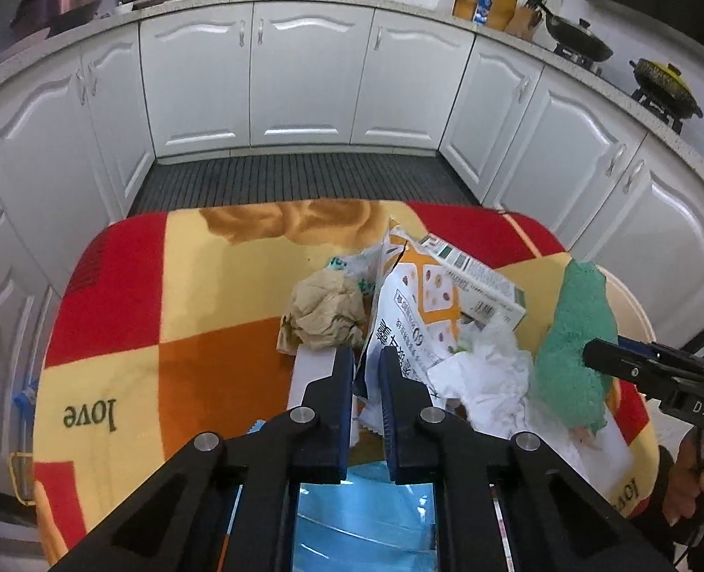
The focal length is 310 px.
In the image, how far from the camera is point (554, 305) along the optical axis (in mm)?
275

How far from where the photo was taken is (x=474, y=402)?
0.161 m

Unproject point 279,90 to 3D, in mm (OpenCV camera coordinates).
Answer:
(-300, -785, 1057)

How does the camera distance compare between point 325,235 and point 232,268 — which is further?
point 325,235

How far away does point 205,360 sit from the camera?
0.198m

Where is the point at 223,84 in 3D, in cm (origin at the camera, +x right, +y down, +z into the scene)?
(-51.9, -79.0, 96.7)

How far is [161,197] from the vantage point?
3.410 ft

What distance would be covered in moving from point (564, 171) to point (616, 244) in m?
0.287

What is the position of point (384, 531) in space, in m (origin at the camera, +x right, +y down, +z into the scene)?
(0.015, 0.122, 0.118)

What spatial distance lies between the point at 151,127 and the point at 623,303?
166.2 centimetres

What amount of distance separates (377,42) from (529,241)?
1.108 meters

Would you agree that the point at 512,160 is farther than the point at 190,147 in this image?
No

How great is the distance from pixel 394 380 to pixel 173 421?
162mm

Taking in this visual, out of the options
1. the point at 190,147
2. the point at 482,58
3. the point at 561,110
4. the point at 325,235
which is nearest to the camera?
the point at 325,235

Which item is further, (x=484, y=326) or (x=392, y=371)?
(x=484, y=326)

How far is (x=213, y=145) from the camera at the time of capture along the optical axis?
1172 millimetres

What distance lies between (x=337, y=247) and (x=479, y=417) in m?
0.185

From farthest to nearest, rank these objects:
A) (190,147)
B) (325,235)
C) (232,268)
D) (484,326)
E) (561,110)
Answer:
(190,147)
(561,110)
(325,235)
(232,268)
(484,326)

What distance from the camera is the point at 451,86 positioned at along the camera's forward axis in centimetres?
115.6

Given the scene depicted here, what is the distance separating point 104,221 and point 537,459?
3.494 ft

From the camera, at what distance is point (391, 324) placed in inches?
5.52

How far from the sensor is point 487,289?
0.212 meters

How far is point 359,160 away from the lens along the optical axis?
1.352 meters
